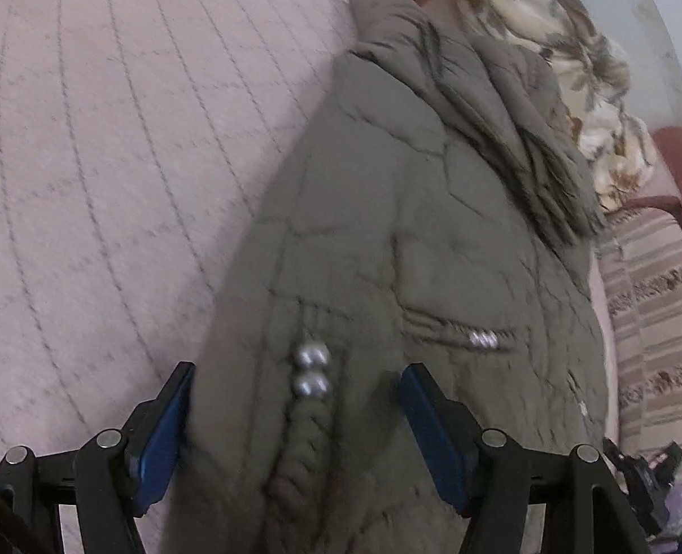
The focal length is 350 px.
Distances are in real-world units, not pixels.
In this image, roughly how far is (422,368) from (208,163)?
127mm

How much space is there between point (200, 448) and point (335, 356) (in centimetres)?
5.2

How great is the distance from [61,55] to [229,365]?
0.181 m

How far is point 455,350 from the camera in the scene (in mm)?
180

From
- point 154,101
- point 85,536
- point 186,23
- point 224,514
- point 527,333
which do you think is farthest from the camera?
point 527,333

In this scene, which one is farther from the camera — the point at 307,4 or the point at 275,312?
the point at 307,4

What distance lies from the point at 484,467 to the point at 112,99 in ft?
0.658

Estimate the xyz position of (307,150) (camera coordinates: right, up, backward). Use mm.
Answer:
(-15, 60, -157)

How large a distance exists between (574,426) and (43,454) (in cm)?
40.5

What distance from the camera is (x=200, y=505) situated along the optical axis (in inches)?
3.05

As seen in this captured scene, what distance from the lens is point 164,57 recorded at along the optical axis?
14.9 cm

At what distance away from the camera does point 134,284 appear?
114 mm

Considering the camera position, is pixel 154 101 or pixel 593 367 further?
pixel 593 367

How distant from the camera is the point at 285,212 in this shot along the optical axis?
0.440 ft

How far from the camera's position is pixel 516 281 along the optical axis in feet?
0.804

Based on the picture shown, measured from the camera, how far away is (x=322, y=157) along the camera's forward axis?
0.154 metres

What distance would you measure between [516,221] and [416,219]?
0.591 ft

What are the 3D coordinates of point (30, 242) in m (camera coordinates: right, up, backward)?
(-0.114, 0.013, -0.090)

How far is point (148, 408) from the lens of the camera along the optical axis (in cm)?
7.9

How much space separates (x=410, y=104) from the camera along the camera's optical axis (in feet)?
0.730

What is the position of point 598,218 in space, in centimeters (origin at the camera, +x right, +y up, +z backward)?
(31.0, 6.9, -32.6)

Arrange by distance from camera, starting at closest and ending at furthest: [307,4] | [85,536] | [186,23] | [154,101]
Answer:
[85,536], [154,101], [186,23], [307,4]

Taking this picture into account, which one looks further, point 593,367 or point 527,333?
point 593,367
